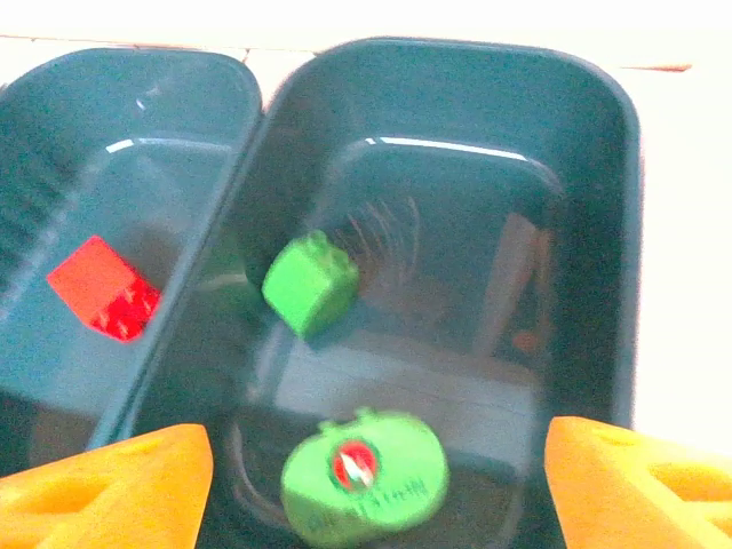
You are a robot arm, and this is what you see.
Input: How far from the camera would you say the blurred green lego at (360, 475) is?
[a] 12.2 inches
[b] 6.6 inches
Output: b
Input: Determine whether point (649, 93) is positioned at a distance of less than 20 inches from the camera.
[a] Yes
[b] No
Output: a
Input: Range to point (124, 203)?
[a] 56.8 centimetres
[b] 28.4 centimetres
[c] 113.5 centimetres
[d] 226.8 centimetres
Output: b
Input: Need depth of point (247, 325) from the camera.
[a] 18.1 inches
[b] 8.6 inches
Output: b
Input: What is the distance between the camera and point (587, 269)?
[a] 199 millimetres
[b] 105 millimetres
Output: a
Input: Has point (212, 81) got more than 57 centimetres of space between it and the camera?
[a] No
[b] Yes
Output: a
